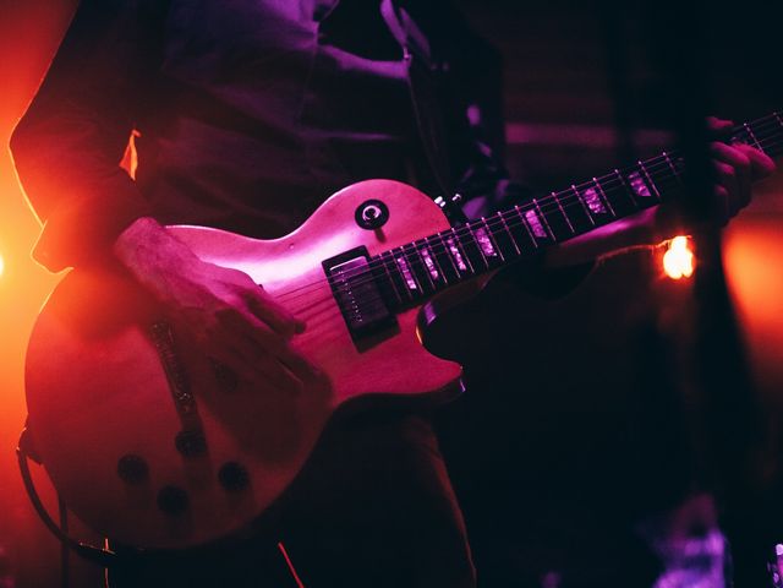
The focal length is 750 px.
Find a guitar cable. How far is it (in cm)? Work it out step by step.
Position in the image: (47, 518)
Edges: (17, 444), (103, 566)
Size in the image = sqrt((103 - 17)^2 + (566 - 444)^2) = 149 px
True size: about 13.7 cm
Depth = focal length * true size / size in the image = 750 * 13.7 / 149 = 69.0 cm
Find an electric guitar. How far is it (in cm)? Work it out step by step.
Position in the image: (362, 341)
Edges: (44, 463), (772, 114)
Size in the image = sqrt((772 - 44)^2 + (463 - 114)^2) = 807 px
True size: about 76.4 cm
Depth = focal length * true size / size in the image = 750 * 76.4 / 807 = 71.0 cm
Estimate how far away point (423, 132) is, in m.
0.881
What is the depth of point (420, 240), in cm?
77.7
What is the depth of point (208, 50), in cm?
82.9
